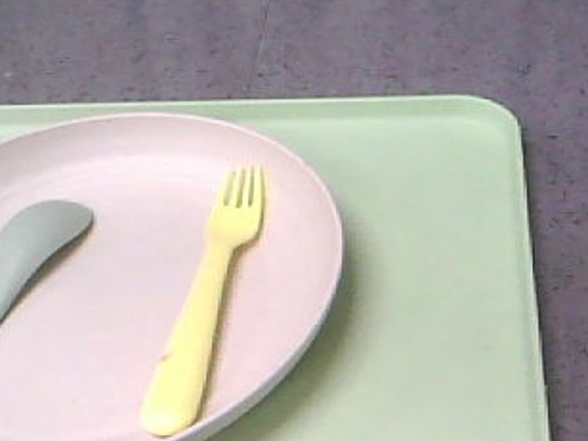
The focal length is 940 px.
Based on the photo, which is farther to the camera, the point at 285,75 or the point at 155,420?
the point at 285,75

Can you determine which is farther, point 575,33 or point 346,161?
point 575,33

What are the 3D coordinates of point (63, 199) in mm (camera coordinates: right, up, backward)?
(-115, 10, -483)

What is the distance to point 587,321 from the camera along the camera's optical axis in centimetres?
38.8

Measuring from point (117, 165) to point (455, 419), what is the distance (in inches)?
9.07

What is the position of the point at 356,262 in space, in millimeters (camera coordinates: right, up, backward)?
(28, -19, -429)

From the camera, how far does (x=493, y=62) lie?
55.3 cm

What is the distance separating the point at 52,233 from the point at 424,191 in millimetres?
178

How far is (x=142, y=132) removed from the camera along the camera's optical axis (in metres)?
0.494

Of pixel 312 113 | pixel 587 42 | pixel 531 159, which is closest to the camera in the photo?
pixel 531 159

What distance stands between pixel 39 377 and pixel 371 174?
7.42 inches

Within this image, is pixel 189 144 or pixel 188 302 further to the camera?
pixel 189 144

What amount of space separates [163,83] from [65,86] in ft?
0.193

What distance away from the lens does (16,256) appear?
43.6cm

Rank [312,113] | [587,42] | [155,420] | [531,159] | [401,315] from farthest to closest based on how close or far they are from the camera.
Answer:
1. [587,42]
2. [312,113]
3. [531,159]
4. [401,315]
5. [155,420]

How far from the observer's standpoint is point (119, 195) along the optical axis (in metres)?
0.481

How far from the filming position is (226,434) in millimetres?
362

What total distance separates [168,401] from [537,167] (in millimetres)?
224

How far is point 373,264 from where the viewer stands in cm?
42.7

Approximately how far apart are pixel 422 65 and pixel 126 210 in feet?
0.654

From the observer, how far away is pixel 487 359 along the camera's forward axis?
375mm

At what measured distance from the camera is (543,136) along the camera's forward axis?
49.2 centimetres

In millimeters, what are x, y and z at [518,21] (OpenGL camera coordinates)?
(140, 123, -585)
